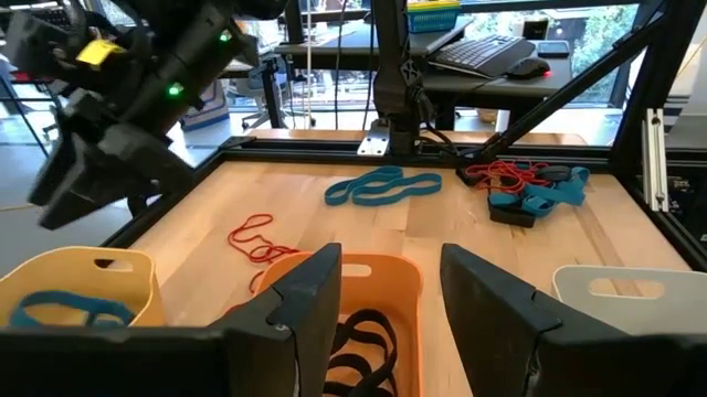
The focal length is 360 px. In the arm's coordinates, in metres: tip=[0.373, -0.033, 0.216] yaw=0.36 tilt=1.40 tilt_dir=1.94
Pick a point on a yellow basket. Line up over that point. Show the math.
Yellow basket: at (64, 270)
Going straight down, the gripper lands: below the picture
Error right in the picture ≈ -0.328 m
Error up in the picture ≈ 0.201 m
Picture right, in the arm's axes = (cos(yaw), sin(yaw)) = (cos(0.36), sin(0.36)) = (0.936, 0.352)
Picture up, in the arm's axes = (-sin(yaw), cos(yaw)) = (-0.352, 0.936)
Move = error right · picture right + error up · picture up = -0.328 · (0.936, 0.352) + 0.201 · (-0.352, 0.936) = (-0.378, 0.073) m
New position = tip + move = (0.373, -0.033) + (-0.378, 0.073) = (-0.005, 0.040) m
Distance to move = √((-0.378)² + 0.073²) = 0.385 m
Lined up already (within 0.02 m)? 0.385 ≥ 0.02, so no
